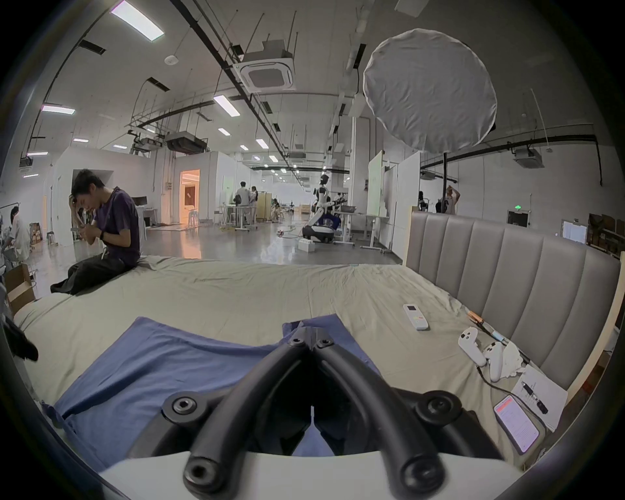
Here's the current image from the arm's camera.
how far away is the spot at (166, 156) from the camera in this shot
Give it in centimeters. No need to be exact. Roughly 515 centimeters from the viewpoint.
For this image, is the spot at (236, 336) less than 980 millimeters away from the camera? yep
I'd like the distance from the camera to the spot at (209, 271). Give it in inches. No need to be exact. The spot at (209, 271) sits about 33 inches away.
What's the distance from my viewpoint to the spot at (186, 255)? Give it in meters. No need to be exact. I'd say 2.84 meters.
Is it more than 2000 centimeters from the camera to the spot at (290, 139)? nope
